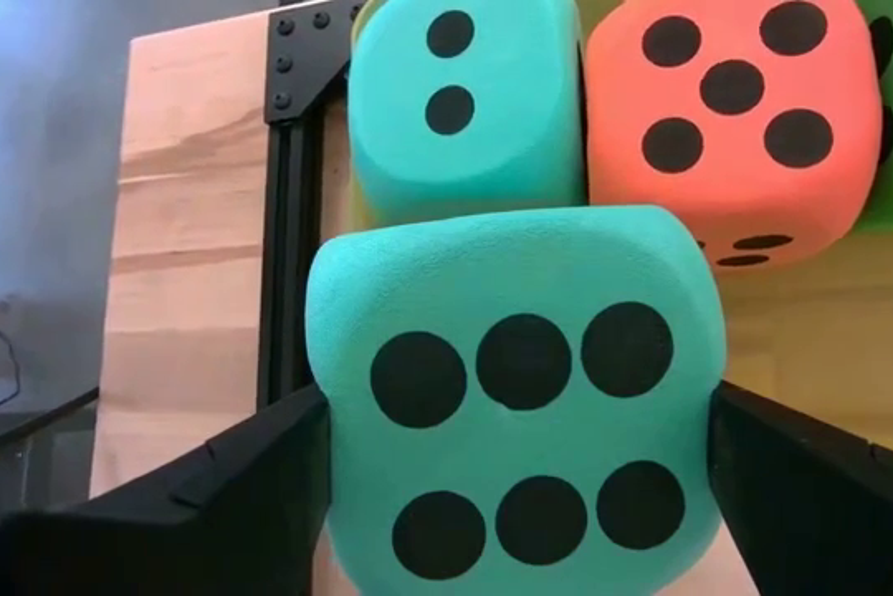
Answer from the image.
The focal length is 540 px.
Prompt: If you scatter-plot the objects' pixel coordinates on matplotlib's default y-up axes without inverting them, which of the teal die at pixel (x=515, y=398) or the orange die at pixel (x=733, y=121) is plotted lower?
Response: the orange die

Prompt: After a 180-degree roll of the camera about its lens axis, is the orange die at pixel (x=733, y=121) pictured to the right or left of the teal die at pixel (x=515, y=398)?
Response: left

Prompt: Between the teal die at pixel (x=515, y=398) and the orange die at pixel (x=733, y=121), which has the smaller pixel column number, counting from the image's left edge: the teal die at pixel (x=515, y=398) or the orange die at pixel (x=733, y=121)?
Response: the teal die

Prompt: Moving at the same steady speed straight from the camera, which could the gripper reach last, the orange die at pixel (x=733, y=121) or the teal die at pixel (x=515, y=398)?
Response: the orange die

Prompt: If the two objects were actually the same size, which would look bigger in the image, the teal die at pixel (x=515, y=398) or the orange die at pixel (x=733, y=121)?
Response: the teal die

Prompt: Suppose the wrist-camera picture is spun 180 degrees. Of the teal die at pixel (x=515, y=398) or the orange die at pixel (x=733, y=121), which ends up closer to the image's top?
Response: the teal die

